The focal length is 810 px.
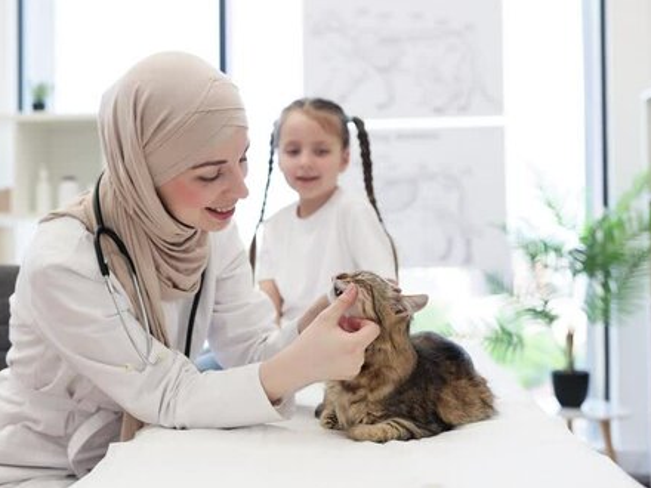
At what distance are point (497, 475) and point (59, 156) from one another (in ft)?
12.1

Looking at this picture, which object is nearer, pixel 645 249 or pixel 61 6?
pixel 645 249

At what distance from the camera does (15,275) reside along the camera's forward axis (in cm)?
198

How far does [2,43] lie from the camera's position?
14.9ft

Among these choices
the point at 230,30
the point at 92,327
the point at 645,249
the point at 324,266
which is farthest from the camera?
the point at 230,30

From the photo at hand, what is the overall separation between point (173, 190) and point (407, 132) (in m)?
3.12

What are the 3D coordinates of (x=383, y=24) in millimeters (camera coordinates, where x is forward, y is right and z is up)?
(4453, 317, 1199)

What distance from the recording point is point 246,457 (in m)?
1.10

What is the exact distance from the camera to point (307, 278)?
8.73ft

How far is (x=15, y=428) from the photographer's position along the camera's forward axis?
143 centimetres

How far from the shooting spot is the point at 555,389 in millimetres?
3968

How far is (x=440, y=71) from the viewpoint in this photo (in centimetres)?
444

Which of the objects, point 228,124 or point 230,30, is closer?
point 228,124

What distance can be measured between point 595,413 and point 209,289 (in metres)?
2.84

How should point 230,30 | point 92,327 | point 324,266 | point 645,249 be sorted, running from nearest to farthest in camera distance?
point 92,327, point 324,266, point 645,249, point 230,30

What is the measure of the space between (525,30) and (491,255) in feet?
4.14

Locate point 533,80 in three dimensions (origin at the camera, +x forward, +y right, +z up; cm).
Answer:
(453, 114, 90)

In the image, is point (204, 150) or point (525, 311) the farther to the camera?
point (525, 311)

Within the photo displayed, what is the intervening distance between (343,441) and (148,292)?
0.44m

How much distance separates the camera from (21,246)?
437cm

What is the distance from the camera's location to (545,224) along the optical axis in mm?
4342

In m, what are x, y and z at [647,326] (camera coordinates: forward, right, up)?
(4.26, 1.64, -0.42)

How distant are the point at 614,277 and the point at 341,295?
2922 millimetres
